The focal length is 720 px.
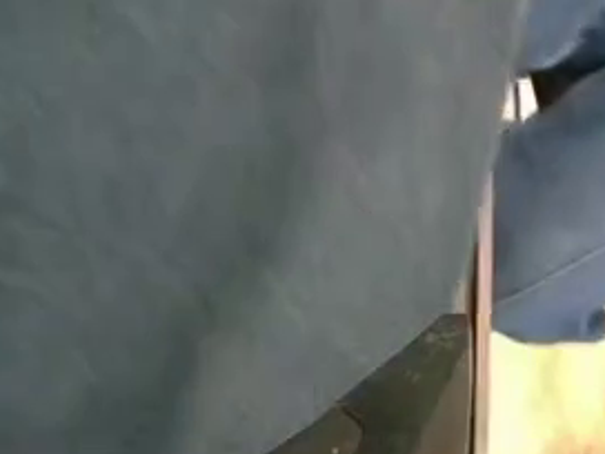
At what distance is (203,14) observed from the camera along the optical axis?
0.532 feet

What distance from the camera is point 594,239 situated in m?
0.404

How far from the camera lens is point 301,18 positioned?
0.176 meters

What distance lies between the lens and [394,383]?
0.080 metres

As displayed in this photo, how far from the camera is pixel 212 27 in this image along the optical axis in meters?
0.164

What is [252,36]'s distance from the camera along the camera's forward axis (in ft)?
0.556
